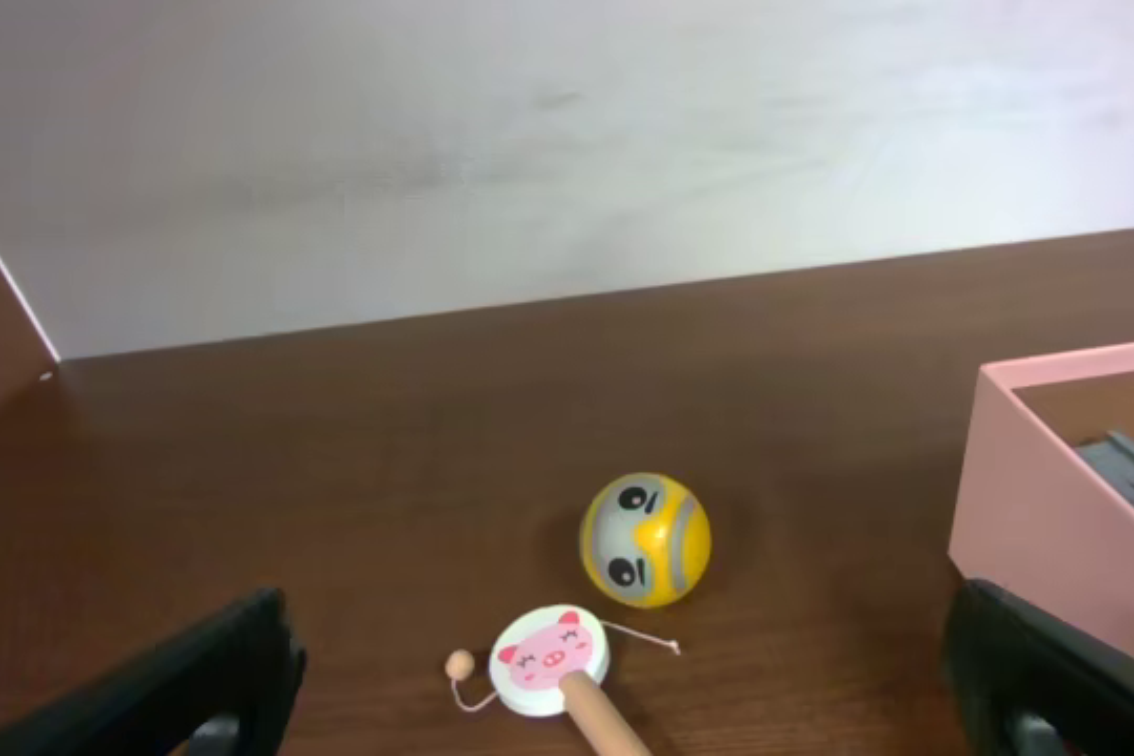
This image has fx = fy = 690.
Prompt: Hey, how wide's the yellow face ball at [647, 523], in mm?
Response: About 57 mm.

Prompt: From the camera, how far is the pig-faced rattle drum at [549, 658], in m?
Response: About 0.281 m.

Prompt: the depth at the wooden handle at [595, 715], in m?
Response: About 0.255 m.

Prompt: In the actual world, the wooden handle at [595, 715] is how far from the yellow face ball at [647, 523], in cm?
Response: About 7.4 cm.

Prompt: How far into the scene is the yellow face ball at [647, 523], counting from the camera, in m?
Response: About 0.282 m.

